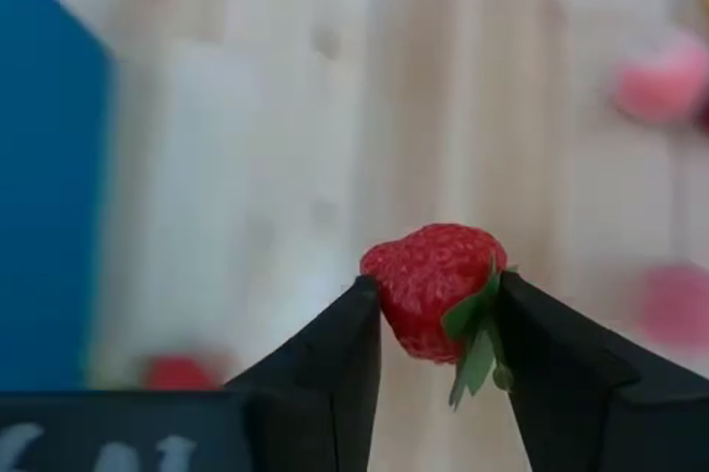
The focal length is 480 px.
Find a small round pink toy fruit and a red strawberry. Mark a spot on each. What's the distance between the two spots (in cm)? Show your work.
Small round pink toy fruit: pixel (687, 303), depth ≈ 15.4 cm
Red strawberry: pixel (427, 268), depth ≈ 10.0 cm
Offset in the image plane ≈ 9.1 cm
Depth offset = 15.4 - 10.0 = 5.4 cm
Total distance = √(offset in the image plane² + depth offset²) = √(9.1² + 5.4²) = 10.6 cm
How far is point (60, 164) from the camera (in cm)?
18.2
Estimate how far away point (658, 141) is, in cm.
18.4
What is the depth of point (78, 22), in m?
0.195
